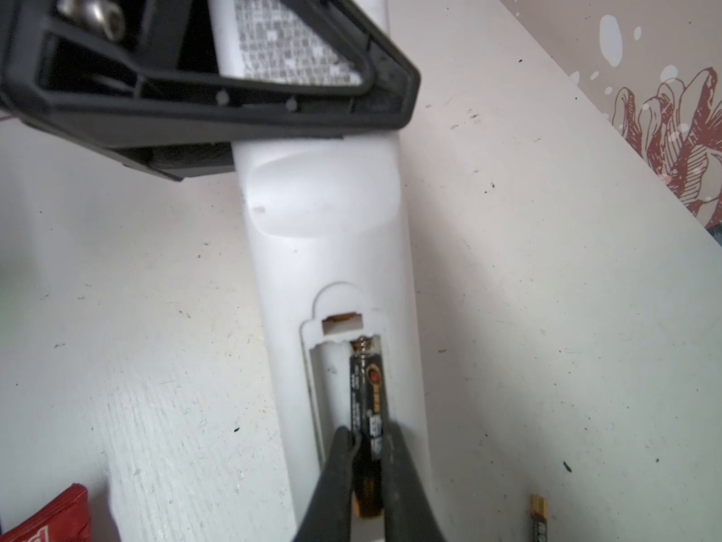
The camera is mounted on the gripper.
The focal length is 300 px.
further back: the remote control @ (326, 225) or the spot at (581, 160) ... The spot at (581, 160).
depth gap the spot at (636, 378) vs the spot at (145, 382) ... 0.073 metres.
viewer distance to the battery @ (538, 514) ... 0.221 metres.
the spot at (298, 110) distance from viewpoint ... 0.076 metres.
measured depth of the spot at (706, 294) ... 0.344 metres.
